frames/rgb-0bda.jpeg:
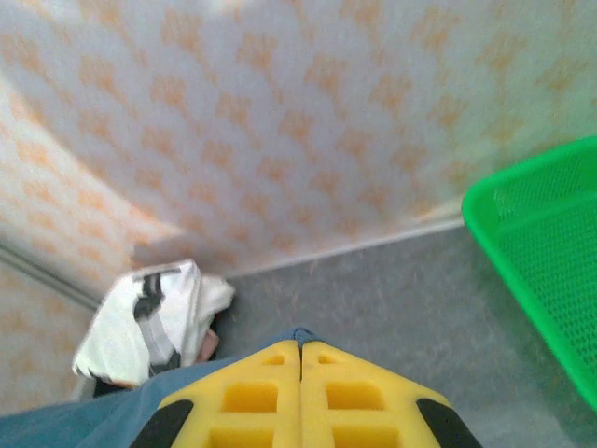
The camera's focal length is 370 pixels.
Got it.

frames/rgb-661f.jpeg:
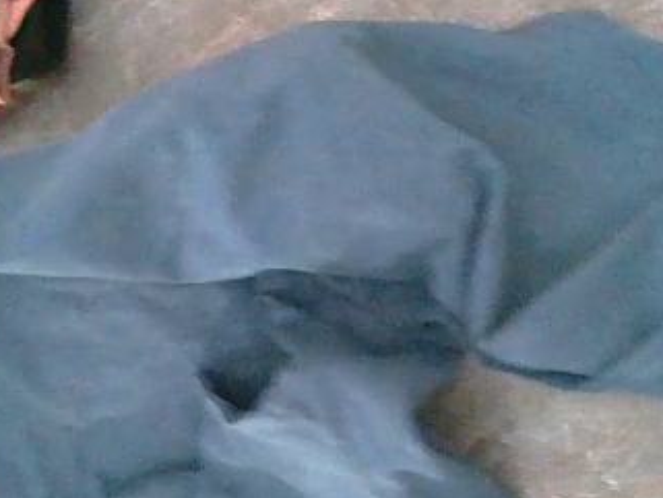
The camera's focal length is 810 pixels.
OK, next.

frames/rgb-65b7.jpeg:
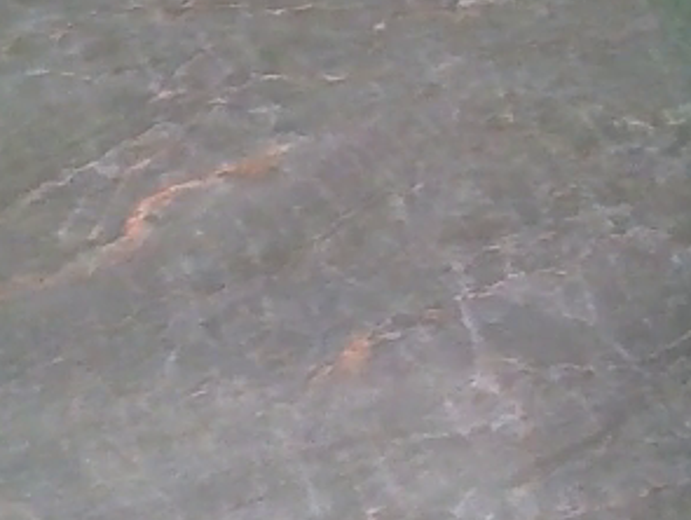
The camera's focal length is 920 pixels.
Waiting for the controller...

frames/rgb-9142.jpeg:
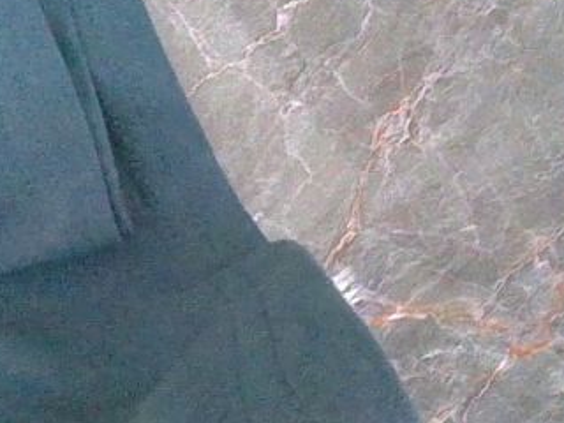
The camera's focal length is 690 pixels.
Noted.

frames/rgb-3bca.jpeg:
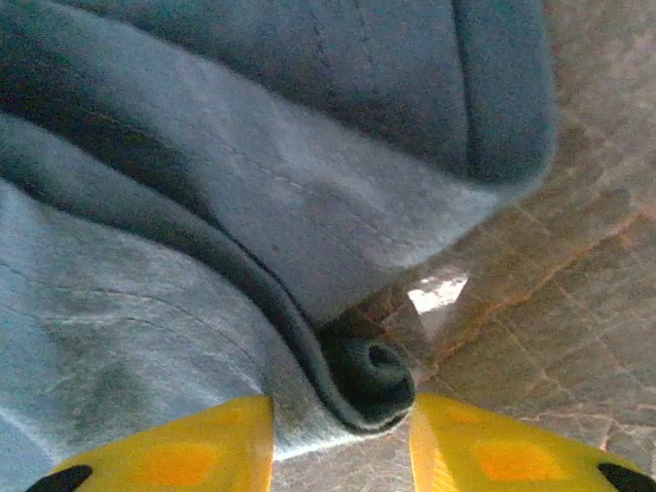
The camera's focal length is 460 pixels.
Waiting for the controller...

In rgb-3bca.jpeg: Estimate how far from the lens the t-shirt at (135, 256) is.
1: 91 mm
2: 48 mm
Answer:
1
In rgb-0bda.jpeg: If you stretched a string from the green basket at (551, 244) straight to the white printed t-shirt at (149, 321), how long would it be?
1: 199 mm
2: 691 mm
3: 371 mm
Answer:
2
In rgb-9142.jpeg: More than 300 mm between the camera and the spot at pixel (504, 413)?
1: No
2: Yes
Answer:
1
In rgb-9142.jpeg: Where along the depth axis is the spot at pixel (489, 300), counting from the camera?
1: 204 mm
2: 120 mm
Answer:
1
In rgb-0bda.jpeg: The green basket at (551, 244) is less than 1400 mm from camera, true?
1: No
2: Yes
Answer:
2
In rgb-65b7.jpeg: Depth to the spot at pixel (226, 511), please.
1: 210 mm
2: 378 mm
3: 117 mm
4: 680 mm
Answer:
2
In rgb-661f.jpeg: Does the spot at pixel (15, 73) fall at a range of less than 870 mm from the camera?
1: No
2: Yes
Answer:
2
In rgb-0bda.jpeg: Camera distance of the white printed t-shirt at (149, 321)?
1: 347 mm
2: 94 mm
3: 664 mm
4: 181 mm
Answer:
3
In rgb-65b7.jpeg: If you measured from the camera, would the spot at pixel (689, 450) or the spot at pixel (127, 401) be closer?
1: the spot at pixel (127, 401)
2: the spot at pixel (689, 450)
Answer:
1
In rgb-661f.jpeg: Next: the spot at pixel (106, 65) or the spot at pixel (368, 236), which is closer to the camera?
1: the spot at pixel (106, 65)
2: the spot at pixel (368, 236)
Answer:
2
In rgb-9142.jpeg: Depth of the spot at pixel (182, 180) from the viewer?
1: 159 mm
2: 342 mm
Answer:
1
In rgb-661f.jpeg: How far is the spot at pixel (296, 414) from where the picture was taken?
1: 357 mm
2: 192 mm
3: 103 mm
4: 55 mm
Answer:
1
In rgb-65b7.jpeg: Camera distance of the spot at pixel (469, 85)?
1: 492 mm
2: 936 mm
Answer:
1
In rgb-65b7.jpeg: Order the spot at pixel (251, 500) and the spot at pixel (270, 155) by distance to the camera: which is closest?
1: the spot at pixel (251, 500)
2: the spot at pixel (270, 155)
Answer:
1
